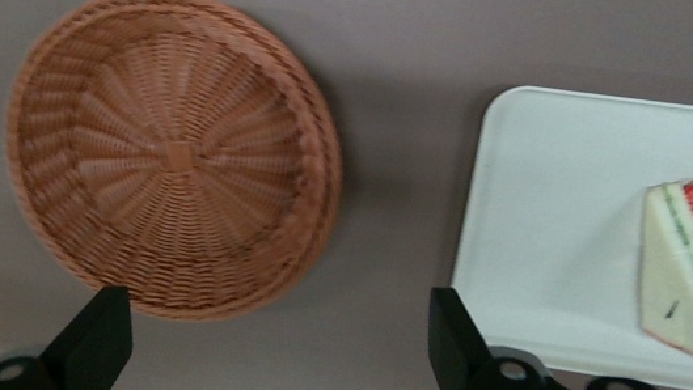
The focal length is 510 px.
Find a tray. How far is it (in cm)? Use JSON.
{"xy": [554, 204], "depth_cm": 45.0}
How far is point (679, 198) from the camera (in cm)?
42.6
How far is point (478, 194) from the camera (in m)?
0.455
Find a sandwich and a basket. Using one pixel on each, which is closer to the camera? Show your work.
Sandwich: at (688, 268), depth ≈ 39.3 cm
Basket: at (176, 153), depth ≈ 46.6 cm
Depths: 39.3 < 46.6
Answer: sandwich
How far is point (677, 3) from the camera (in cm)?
39.9
